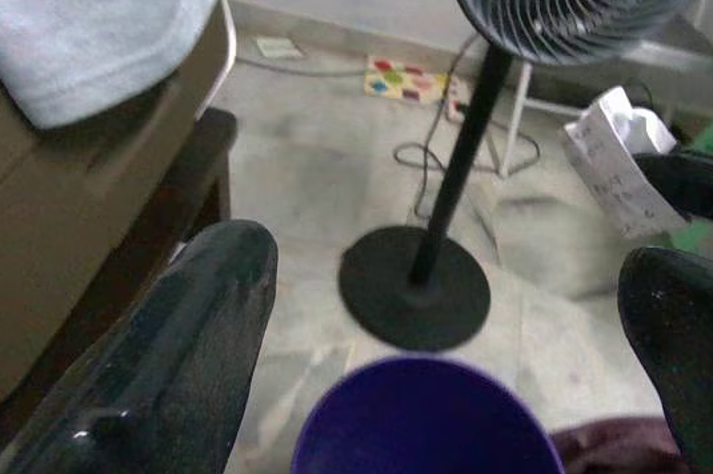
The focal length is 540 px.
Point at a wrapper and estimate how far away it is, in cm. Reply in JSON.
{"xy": [616, 161], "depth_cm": 30.6}
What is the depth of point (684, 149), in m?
0.290
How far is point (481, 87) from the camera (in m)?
0.746
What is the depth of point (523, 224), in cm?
123.9
